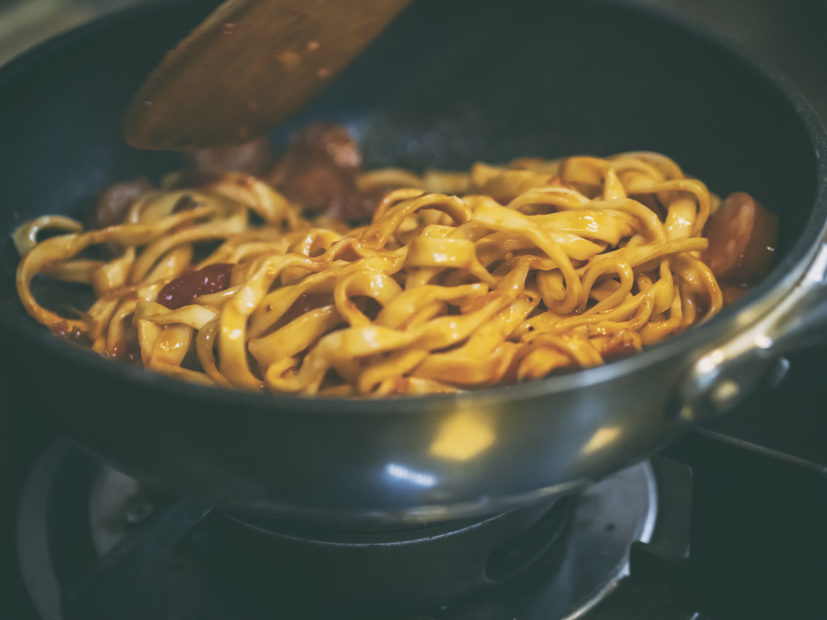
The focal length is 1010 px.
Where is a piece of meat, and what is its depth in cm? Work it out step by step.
Location: (323, 172)
Edges: (292, 135), (360, 219)
Size in the image = √((360 - 292)² + (219 - 135)²) = 108 px
True size ≈ 3.3 cm
Distance = focal length · true size / size in the image = 1010 · 3.3 / 108 = 30.9 cm
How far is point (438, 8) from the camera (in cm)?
32.2
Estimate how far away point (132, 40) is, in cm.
29.3
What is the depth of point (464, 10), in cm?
32.1
